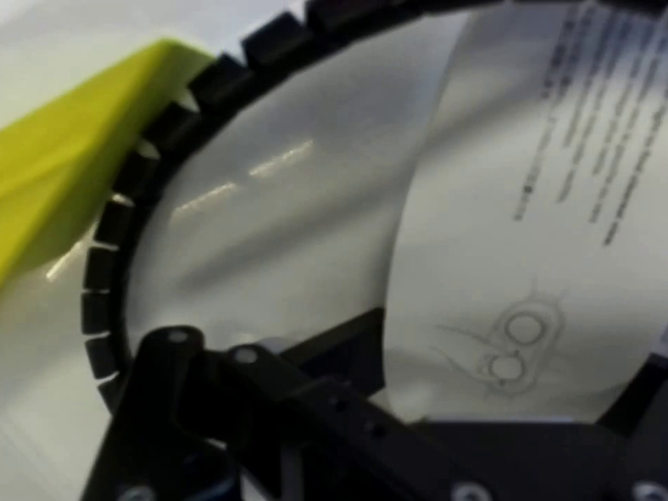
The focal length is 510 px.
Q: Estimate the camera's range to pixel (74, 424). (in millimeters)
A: 157 mm
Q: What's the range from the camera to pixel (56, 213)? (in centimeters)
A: 10.3 cm
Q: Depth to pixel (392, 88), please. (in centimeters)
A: 11.8 cm
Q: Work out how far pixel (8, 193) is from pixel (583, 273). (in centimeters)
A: 11.8 cm
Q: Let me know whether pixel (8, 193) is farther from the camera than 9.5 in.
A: No
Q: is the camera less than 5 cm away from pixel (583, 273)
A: No
